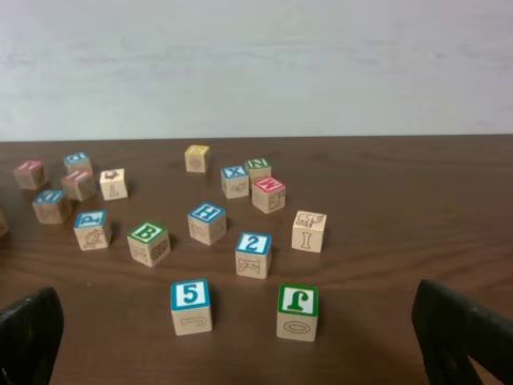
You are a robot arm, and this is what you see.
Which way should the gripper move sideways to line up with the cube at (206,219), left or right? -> left
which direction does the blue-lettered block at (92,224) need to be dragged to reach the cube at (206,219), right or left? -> right
